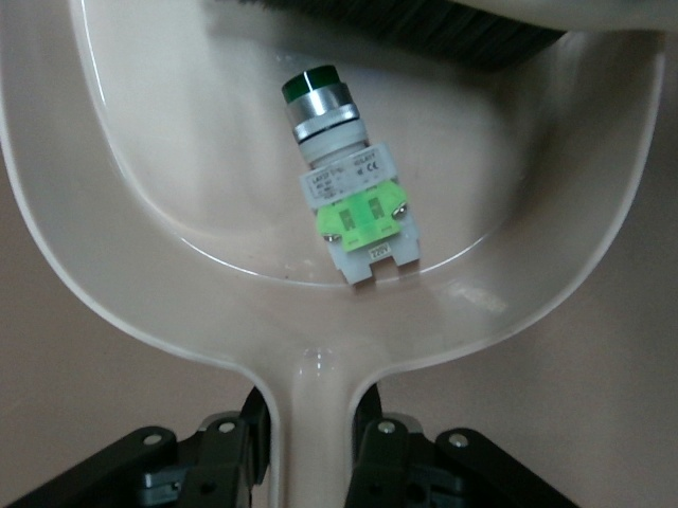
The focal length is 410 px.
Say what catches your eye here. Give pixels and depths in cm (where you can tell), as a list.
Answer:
- beige dustpan (192,160): 20.5 cm
- green band (367,217)

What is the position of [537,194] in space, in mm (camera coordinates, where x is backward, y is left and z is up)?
(-191, -91, 30)

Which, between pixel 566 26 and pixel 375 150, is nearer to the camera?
pixel 566 26

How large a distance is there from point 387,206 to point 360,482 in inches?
5.05

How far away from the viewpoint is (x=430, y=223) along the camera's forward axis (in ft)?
0.674

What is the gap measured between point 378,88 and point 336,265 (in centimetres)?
8.8

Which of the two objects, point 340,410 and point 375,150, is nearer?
point 340,410

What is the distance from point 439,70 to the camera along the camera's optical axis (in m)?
0.196

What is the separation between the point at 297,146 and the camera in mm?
204

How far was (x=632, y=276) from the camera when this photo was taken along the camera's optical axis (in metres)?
0.191

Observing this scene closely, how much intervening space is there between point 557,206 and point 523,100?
0.184ft

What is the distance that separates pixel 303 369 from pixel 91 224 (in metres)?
0.108

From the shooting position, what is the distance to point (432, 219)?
20.5cm

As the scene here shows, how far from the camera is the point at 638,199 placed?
18.6 centimetres

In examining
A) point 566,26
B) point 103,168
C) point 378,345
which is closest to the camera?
point 566,26

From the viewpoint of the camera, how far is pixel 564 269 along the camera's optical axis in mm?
156

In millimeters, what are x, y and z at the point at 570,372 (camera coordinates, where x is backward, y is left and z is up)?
(-200, -112, -56)

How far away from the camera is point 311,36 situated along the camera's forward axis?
0.641 ft
